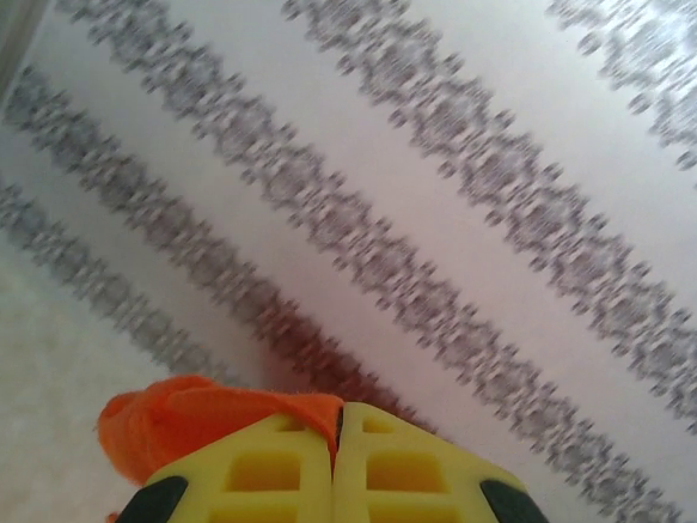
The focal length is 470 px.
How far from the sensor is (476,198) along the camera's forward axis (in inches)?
16.07

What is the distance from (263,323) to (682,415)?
1.401 ft

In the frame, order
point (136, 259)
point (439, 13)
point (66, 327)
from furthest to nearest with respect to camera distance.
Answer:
1. point (66, 327)
2. point (136, 259)
3. point (439, 13)

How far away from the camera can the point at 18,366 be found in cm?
48.4

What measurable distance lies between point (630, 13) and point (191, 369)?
1.775ft

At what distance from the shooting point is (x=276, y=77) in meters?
0.391

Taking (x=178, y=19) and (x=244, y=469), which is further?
(x=178, y=19)

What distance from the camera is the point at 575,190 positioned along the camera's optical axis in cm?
39.1

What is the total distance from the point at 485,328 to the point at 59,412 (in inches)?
17.82

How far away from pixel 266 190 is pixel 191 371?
0.848 ft

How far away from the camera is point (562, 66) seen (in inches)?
13.85

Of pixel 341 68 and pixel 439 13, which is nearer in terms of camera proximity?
pixel 439 13

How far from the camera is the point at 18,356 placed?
0.491 m

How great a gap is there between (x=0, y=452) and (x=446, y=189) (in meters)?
0.480

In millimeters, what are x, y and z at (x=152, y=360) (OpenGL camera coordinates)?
(-240, -121, -565)

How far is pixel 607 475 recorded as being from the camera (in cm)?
51.6

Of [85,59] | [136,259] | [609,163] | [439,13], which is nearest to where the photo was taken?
[439,13]

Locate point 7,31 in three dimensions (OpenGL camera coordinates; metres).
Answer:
(-0.300, 0.202, -0.397)

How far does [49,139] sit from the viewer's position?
0.456 metres

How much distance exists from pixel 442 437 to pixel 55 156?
1.681 ft

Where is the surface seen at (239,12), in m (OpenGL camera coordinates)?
(-0.088, 0.201, -0.373)

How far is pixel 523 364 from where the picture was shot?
0.474m
